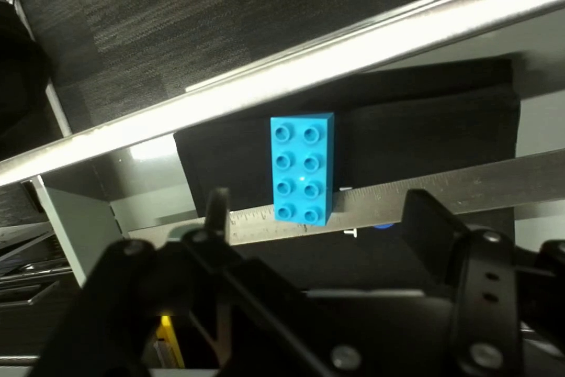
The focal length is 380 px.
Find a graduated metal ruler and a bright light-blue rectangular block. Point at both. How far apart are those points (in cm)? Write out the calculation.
Graduated metal ruler: pixel (505, 184), depth ≈ 20.0 cm
Bright light-blue rectangular block: pixel (299, 170), depth ≈ 22.6 cm
Offset in the image plane ≈ 10.4 cm
Depth offset = 22.6 - 20.0 = 2.6 cm
Straight-line distance = √(offset in the image plane² + depth offset²) = √(10.4² + 2.6²) = 10.7 cm
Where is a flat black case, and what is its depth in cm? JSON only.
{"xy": [415, 125], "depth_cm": 23.5}
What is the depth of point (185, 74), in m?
1.248
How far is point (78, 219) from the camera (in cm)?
32.8
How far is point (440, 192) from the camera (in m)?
0.214
